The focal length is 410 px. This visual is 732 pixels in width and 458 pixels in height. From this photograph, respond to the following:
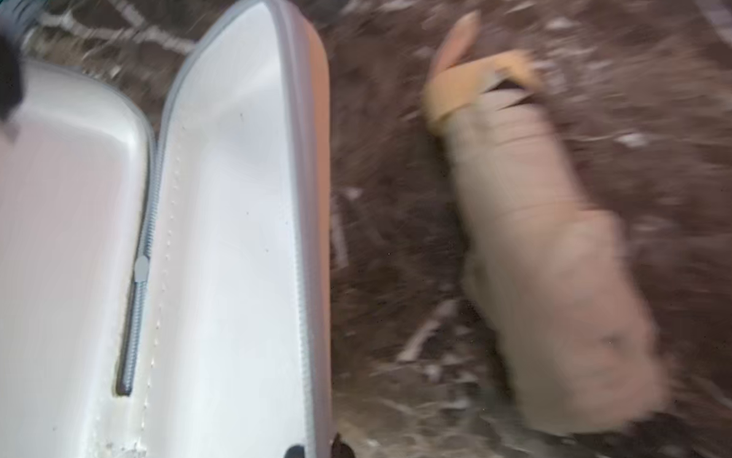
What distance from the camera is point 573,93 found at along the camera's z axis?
0.239 metres

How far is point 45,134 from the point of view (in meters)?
0.145

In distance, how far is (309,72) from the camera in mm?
100

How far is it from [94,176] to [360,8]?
0.665 feet

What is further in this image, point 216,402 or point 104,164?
point 104,164

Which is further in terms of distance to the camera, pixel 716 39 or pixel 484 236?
pixel 716 39

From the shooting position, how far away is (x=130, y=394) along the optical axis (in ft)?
0.427

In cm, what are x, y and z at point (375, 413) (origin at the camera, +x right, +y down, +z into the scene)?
(0.3, 8.6, 21.1)

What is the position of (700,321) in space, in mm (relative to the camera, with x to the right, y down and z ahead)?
(144, 37, 202)

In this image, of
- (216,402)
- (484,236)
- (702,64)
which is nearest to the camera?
(216,402)

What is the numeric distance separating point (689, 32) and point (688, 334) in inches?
5.71

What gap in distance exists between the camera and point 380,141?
9.85 inches

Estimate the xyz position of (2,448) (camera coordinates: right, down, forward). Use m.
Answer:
(-0.117, 0.066, 0.119)

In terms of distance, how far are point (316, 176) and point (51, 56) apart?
1.217 ft

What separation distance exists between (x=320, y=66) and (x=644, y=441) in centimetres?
19.8

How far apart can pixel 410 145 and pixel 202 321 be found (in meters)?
0.159

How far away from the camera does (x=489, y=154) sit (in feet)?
0.661

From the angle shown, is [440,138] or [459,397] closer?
[459,397]

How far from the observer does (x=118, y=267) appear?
14.3 cm

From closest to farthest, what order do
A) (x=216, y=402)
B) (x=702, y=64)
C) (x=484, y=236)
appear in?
(x=216, y=402) < (x=484, y=236) < (x=702, y=64)

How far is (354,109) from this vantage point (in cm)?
25.9

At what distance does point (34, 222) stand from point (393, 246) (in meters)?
0.166

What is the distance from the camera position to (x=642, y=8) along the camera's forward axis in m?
0.245
